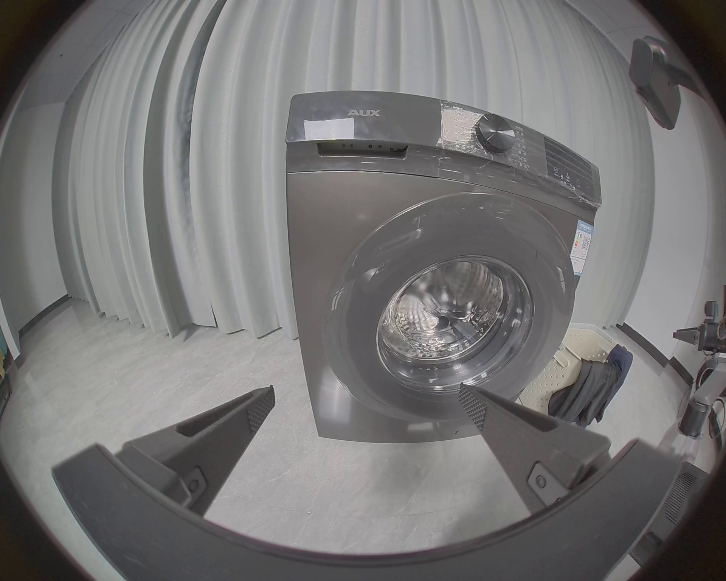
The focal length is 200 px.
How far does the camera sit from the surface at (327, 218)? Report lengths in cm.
About 27.0 centimeters.
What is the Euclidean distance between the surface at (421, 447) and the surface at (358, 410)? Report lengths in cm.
Around 29.4 centimeters, point to point.
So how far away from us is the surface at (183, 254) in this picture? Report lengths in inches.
Approximately 30.0 inches.
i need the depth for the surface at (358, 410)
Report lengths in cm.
Close to 44.4 centimeters.
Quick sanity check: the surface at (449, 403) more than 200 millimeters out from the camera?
yes
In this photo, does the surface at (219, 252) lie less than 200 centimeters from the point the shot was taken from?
yes
